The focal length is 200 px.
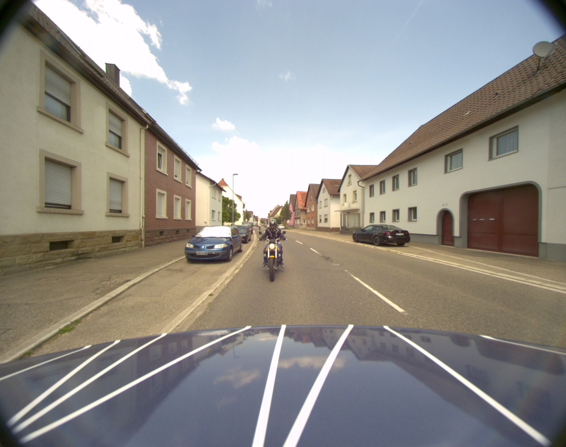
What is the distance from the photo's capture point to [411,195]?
14501 mm

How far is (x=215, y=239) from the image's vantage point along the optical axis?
8.25 metres

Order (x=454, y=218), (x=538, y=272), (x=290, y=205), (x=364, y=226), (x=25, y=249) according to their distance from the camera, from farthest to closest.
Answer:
(x=290, y=205)
(x=364, y=226)
(x=454, y=218)
(x=538, y=272)
(x=25, y=249)

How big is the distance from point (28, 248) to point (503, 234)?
17452mm

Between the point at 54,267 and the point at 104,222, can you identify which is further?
the point at 104,222

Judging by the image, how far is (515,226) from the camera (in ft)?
28.0

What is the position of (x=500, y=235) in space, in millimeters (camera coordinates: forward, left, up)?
(9104, -9928, -462)

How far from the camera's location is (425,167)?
518 inches

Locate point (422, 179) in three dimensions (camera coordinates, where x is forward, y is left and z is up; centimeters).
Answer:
(1352, -939, 312)

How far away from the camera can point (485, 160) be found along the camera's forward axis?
9.45 meters

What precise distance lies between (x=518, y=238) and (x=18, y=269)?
17374mm

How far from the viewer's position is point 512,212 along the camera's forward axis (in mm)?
8622

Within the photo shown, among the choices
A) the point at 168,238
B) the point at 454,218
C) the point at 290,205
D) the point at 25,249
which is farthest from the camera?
the point at 290,205

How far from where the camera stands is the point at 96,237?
7.85 m

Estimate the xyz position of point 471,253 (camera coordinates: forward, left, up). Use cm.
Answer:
(974, -918, -136)

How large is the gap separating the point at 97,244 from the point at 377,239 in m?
14.2

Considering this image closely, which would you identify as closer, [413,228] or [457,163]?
[457,163]

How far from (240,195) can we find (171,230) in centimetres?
5034

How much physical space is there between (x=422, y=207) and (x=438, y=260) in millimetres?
6472

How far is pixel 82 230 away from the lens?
7.31m

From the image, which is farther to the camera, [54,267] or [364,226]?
[364,226]

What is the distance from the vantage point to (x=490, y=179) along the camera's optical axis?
9.18 metres

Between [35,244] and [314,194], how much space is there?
39904mm
